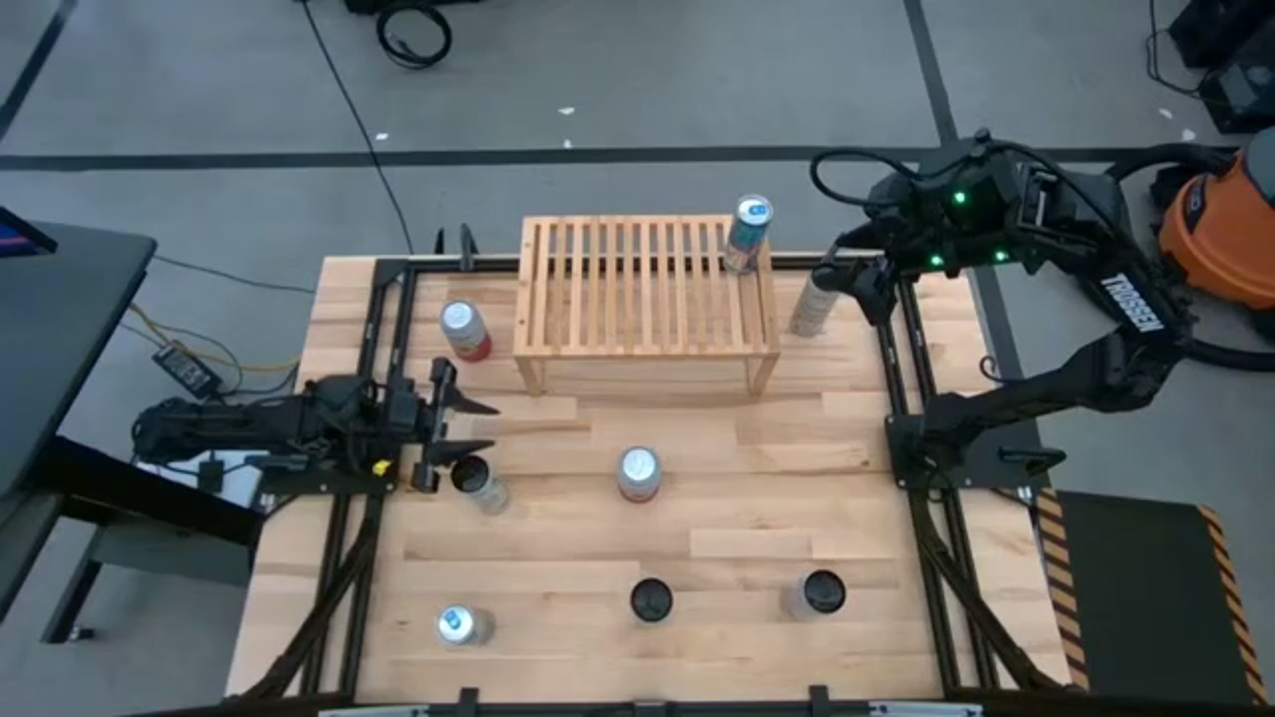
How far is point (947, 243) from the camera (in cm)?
61.2
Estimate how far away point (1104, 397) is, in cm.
68.8
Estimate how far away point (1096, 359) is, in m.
0.708
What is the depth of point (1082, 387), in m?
0.711
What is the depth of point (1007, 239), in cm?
57.4
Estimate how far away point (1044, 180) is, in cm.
57.2
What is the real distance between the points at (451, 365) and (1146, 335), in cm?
80.9
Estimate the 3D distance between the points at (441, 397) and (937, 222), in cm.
64.5
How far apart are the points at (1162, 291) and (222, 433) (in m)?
1.100
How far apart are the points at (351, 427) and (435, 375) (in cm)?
12.3
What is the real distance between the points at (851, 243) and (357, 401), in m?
0.634
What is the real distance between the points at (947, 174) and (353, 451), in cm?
81.8
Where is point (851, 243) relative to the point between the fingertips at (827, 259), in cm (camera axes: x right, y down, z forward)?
3.0, -1.9, 0.5
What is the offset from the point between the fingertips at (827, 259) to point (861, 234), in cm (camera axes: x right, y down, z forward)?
3.6, -2.8, -1.1
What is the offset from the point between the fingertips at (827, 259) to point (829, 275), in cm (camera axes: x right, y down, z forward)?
-1.0, 2.4, -4.2
